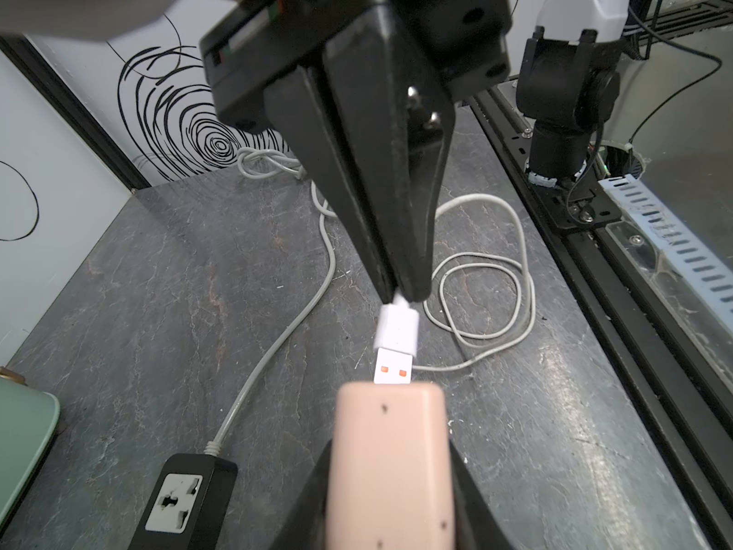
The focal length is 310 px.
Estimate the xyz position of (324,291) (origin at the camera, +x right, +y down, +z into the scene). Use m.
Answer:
(-0.048, 0.018, 0.371)

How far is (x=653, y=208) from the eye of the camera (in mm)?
314

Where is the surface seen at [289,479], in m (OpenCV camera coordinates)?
(-0.062, 0.158, 0.257)

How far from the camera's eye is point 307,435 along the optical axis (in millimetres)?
275

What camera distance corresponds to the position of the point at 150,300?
0.449m

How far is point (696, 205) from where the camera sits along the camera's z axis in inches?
11.88

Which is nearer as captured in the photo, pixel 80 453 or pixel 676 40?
pixel 80 453

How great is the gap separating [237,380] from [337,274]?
0.504 feet

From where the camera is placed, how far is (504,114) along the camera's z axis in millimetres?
508

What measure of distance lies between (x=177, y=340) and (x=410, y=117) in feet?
1.292

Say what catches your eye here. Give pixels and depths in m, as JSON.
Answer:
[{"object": "pink adapter", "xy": [388, 453], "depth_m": 0.065}, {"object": "white plug", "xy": [398, 329], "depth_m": 0.102}]

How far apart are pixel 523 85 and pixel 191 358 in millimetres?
455

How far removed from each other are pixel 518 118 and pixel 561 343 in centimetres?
37.8

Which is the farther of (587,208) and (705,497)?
(587,208)

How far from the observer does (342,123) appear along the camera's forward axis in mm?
93

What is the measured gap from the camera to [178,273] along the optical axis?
472 mm

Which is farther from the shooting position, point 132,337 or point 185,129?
point 185,129

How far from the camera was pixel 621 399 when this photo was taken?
22.3cm
